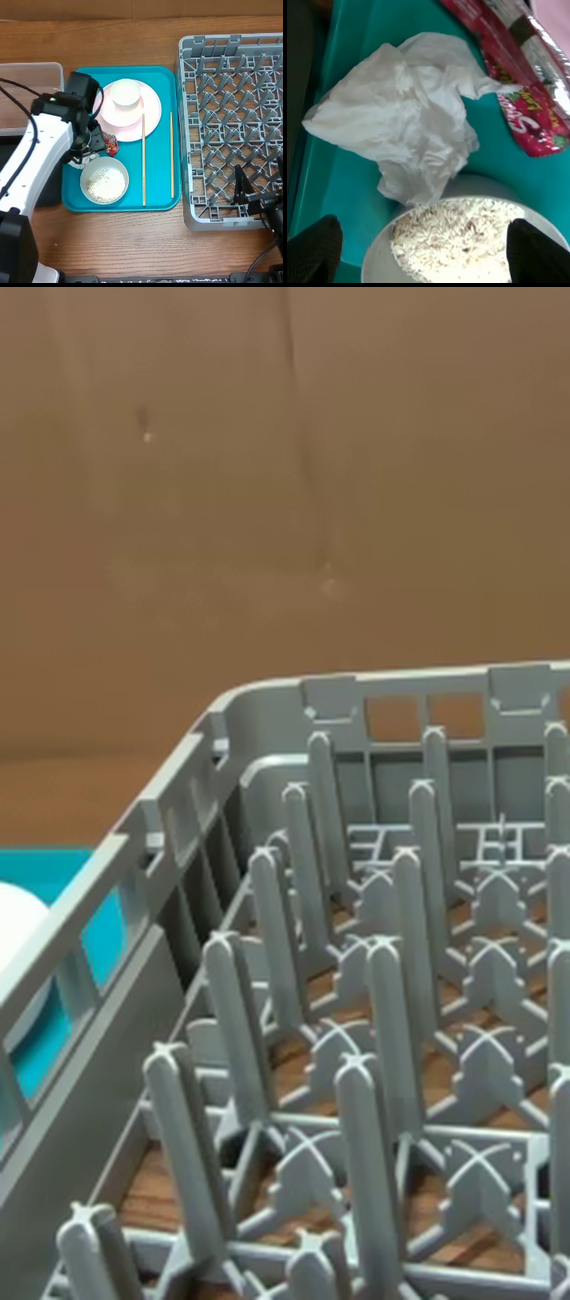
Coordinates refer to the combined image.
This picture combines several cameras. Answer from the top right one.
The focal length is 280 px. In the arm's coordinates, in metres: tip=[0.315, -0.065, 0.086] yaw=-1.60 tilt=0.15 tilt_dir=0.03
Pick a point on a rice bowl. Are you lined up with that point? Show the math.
Rice bowl: at (373, 256)
Spot straight below the gripper: (424, 180)
Error right in the image ≈ -0.031 m
Error up in the image ≈ -0.068 m
Image right, in the arm's axes = (cos(yaw), sin(yaw)) = (cos(-1.60), sin(-1.60)) = (-0.029, -1.000)
Image up, in the arm's axes = (-sin(yaw), cos(yaw)) = (1.000, -0.029)
Move = error right · image right + error up · image up = -0.031 · (-0.029, -1.000) + (-0.068) · (1.000, -0.029) = (-0.067, 0.033) m
Goal = tip + move = (0.315, -0.065) + (-0.067, 0.033) = (0.248, -0.032) m
Length of the move = √((-0.067)² + 0.033²) = 0.075 m
Lined up (within 0.02 m)? 0.075 ≥ 0.02, so no
